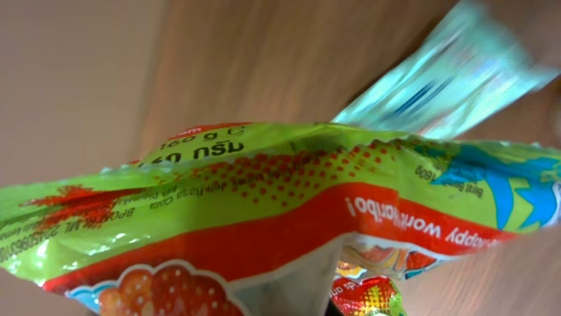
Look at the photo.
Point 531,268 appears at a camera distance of 0.218 m.
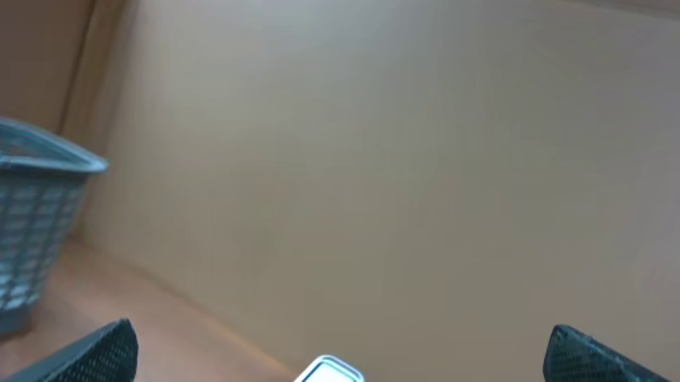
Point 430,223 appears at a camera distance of 0.700 m.
